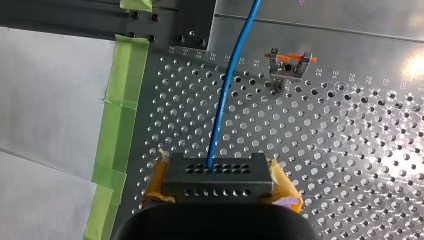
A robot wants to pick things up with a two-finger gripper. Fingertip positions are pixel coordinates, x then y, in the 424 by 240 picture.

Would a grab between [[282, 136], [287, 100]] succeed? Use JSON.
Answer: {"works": false, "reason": "misses"}

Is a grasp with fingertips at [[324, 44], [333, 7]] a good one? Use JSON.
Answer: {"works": false, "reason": "misses"}

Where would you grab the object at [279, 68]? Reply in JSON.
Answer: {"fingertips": [[284, 82], [290, 45]]}

